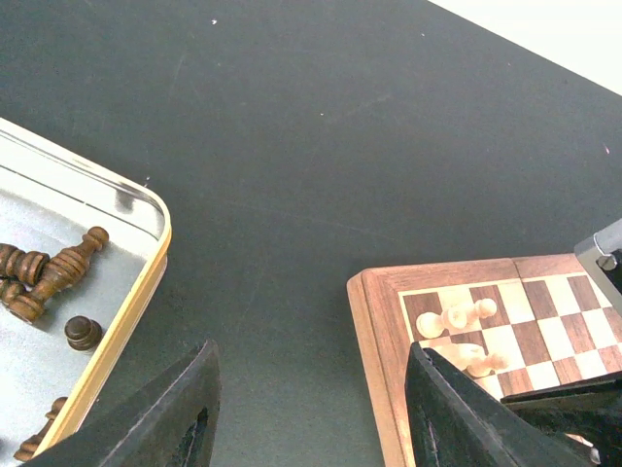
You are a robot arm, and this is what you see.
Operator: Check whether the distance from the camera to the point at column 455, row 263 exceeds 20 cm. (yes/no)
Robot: yes
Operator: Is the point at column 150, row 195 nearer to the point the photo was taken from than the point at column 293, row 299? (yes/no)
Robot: yes
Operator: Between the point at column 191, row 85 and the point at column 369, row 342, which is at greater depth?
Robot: point at column 191, row 85
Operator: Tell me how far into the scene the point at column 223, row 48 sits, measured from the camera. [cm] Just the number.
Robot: 31.7
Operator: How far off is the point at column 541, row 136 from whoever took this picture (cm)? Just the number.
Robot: 45.4
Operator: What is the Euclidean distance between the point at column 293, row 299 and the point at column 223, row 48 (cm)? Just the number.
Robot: 21.8
